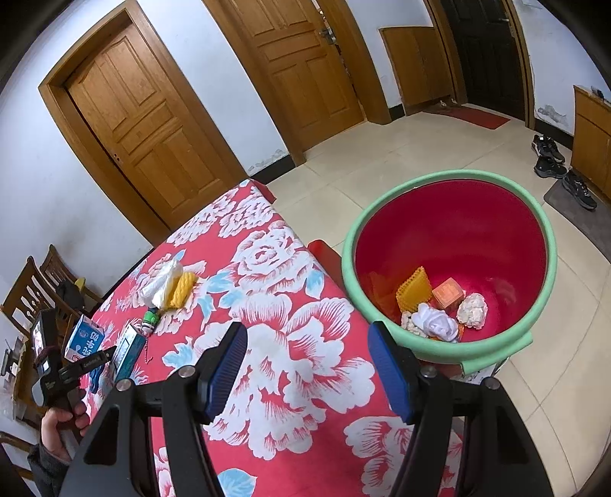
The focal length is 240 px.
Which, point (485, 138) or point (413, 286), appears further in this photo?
point (485, 138)

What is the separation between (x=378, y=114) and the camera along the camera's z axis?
5.521 ft

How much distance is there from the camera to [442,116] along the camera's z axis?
149.1cm

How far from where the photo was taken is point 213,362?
0.268 ft

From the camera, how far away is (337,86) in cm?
160.9

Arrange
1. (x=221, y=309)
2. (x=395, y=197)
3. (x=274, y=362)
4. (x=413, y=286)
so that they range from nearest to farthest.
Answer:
1. (x=274, y=362)
2. (x=221, y=309)
3. (x=395, y=197)
4. (x=413, y=286)

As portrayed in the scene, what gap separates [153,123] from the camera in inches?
49.49

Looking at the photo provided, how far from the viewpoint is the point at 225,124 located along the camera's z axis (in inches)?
51.94

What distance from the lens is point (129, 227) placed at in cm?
146.3

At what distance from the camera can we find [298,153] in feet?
5.43

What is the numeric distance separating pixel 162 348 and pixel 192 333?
0.06m

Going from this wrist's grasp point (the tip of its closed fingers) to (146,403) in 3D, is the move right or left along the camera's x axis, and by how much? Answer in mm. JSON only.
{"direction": "left", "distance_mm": 59}

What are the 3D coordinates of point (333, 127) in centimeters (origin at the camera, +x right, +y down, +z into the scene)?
(24.0, -124.2, 183.4)

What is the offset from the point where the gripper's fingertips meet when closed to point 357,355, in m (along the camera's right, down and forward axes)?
(0.034, 0.025, 0.021)

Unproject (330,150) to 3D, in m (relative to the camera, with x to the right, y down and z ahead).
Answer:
(0.191, -0.910, 1.691)

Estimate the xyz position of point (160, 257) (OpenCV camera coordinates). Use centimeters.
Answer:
(-29.4, -1.6, 40.5)

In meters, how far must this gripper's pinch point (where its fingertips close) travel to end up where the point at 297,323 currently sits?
0.06

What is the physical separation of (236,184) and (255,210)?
1.68 metres

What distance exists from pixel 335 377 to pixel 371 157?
5.077ft

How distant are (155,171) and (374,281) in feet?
6.39

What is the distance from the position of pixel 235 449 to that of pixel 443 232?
1.264 ft

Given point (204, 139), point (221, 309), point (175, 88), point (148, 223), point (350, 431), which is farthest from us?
point (148, 223)

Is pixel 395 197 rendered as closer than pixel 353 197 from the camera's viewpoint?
Yes

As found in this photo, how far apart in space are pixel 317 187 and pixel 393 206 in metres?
1.17

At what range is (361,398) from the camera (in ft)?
0.43

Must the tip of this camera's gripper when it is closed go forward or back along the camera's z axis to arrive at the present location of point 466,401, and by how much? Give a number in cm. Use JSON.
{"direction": "back", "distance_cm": 7.1}

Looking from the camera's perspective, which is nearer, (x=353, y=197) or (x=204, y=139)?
(x=353, y=197)
